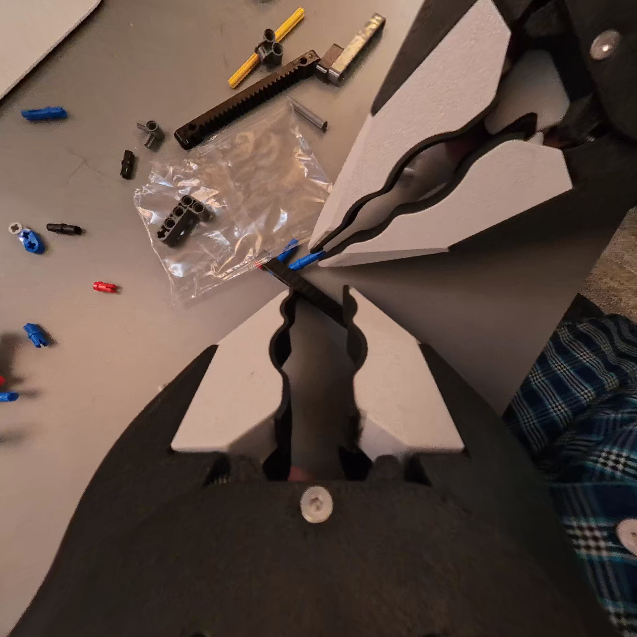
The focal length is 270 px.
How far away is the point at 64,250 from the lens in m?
0.157

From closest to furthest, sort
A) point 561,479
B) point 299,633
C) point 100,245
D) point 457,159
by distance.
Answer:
1. point 299,633
2. point 561,479
3. point 457,159
4. point 100,245

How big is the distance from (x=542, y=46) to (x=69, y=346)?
0.241 meters

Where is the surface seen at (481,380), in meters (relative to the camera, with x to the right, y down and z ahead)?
(0.092, 0.035, 0.150)

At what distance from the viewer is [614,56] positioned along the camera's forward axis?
0.232ft

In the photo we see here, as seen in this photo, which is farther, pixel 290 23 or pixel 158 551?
pixel 290 23

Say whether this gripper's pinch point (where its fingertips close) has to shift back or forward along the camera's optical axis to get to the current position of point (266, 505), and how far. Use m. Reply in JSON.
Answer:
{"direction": "back", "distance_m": 0.103}

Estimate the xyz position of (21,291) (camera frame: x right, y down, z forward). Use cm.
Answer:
(-17.0, -1.5, 15.3)

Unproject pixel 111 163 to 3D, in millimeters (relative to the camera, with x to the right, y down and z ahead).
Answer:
(-127, -95, 164)

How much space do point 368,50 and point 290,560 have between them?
257mm

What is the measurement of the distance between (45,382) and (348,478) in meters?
0.173

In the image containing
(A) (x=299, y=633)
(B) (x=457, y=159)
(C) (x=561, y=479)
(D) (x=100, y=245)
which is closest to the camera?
(A) (x=299, y=633)

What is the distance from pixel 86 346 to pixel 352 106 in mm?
216

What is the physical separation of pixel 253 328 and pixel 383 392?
5.3 cm

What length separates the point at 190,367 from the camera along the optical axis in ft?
0.277

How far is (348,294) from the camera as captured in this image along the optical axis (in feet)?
0.410

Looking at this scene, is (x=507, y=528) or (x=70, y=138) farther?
(x=70, y=138)

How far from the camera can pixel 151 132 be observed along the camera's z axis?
16.0 cm

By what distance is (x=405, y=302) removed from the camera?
0.510 feet

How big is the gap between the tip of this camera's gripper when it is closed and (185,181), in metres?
0.106

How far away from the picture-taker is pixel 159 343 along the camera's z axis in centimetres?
15.1

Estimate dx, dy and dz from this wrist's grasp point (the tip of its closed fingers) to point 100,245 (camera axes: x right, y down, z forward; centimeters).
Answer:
(-12.8, -2.8, 0.6)

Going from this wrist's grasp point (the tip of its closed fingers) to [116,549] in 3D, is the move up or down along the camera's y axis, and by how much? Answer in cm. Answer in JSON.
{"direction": "down", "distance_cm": 5.3}

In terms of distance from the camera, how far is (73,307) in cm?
15.3

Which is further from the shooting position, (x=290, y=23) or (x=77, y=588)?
(x=290, y=23)

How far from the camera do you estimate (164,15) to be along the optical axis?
0.584ft
